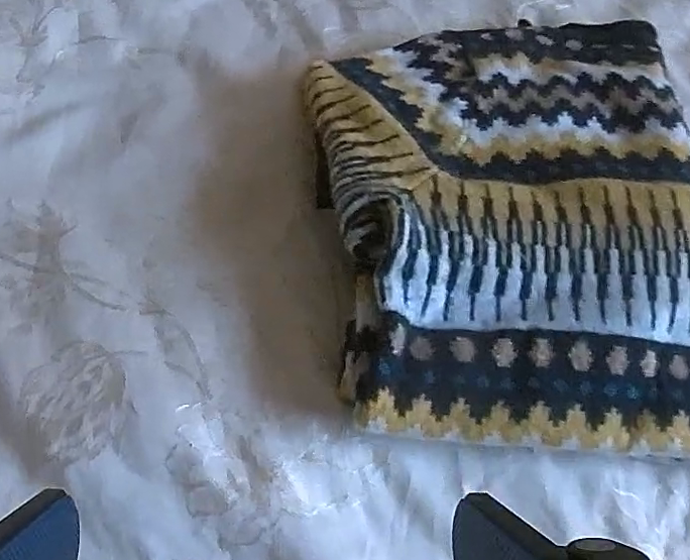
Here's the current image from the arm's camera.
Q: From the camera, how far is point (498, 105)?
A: 38.1 cm
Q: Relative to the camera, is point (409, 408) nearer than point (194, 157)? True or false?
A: true
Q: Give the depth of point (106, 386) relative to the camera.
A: 30.6 cm
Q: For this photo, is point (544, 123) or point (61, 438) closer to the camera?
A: point (61, 438)
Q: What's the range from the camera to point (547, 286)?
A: 32.3 cm
